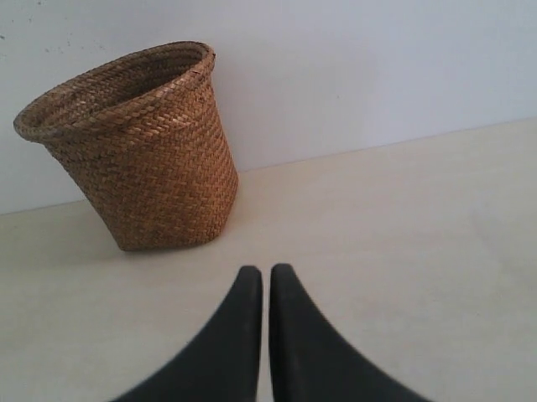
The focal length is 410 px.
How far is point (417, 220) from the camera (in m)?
0.53
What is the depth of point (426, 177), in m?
0.60
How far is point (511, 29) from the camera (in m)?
0.59
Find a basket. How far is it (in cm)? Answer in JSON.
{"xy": [131, 127], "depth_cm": 46.5}
